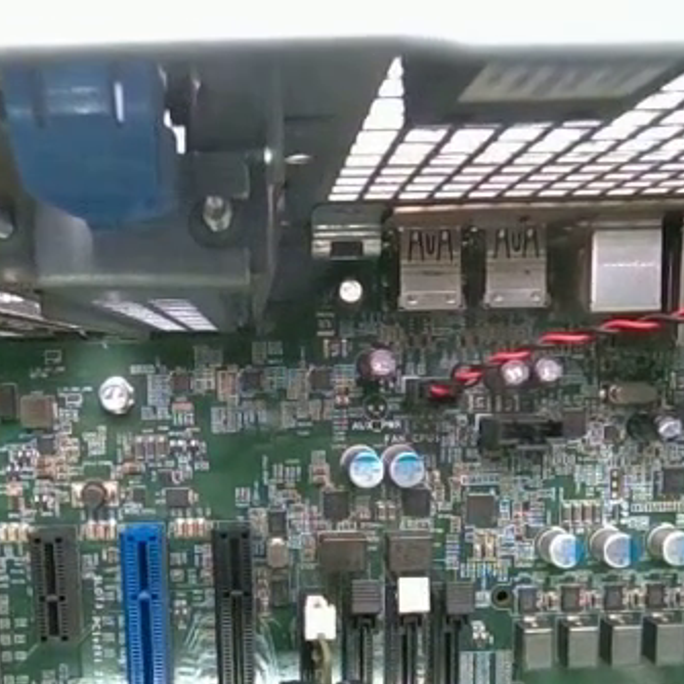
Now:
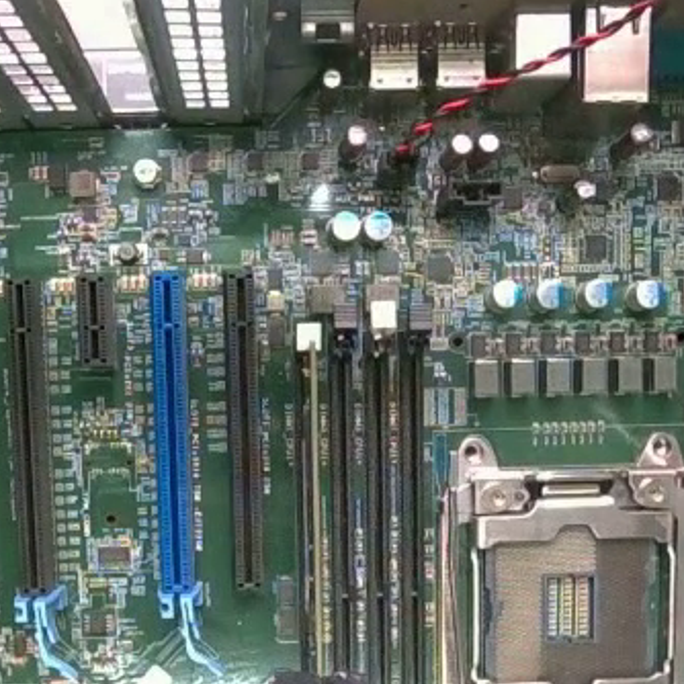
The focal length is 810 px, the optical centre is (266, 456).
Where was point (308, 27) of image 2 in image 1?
[321, 246]
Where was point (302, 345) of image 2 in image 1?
[311, 629]
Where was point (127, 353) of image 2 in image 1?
[96, 612]
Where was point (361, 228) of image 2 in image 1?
[385, 473]
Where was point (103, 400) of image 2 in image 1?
[67, 668]
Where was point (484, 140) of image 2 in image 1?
[542, 367]
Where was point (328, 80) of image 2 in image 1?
[346, 293]
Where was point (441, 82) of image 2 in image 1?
[489, 301]
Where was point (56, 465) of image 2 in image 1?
out of view
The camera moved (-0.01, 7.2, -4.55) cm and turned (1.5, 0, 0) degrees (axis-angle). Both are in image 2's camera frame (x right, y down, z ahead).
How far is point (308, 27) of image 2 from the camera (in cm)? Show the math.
Same point in image 1: (321, 246)
Lens distortion: small
Corrected for the turn = (321, 246) rotated by (-1.5, 0, 0) degrees = (321, 268)
Parallax in y = 268 − 27 = 241 px
Pixels from centre = 268 − 456 = -188 px
Depth = (focal length × move down − pixels from centre × move ahead) / parallax = (810 × 7.2 − (-188) × (-4.55)) / 241 = (5832 − 855.4) / 241 = 4976.6 / 241 = 20.6 cm
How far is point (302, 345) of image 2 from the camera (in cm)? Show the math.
Same point in image 1: (311, 629)
Lens distortion: small
Corrected for the turn = (311, 629) rotated by (-1.5, 0, 0) degrees = (311, 651)
Parallax in y = 651 − 345 = 306 px
Pixels from centre = 651 − 456 = 195 px
Depth = (focal length × move down − pixels from centre × move ahead) / parallax = (810 × 7.2 − 195 × (-4.55)) / 306 = (5832 − (-887.25)) / 306 = 6719.25 / 306 = 22.0 cm
